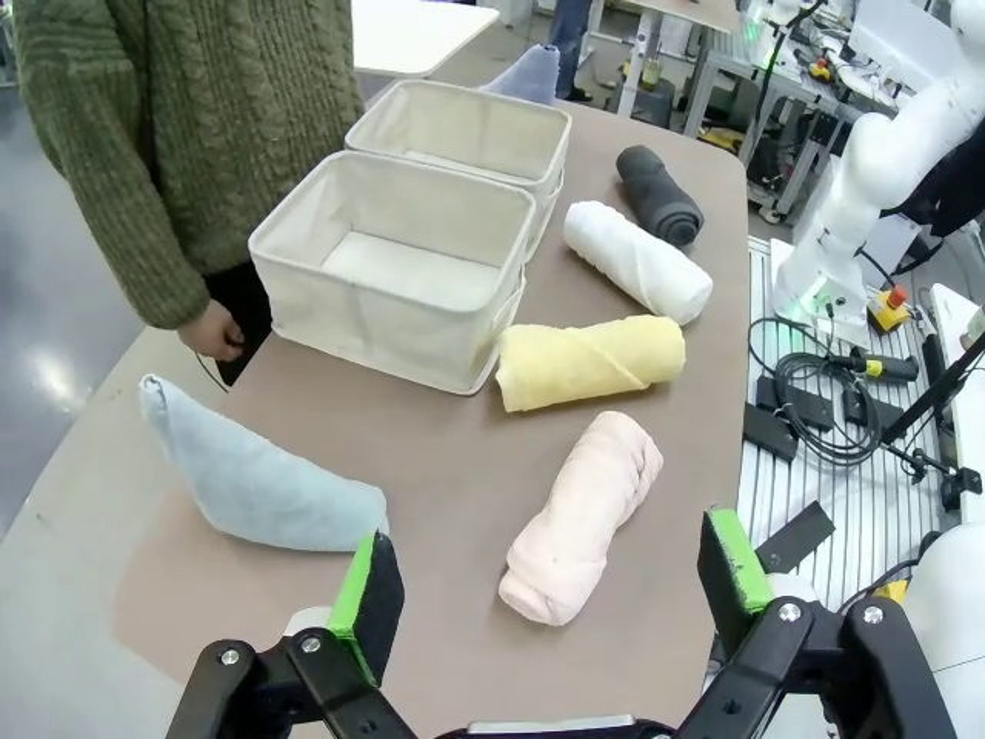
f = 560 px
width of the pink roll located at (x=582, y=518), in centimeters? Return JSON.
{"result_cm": 6.9}
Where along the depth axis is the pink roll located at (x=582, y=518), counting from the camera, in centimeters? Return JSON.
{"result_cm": 47.8}
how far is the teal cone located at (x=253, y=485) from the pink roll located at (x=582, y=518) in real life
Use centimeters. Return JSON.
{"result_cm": 28.6}
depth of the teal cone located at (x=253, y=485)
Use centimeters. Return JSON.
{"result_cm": 43.2}
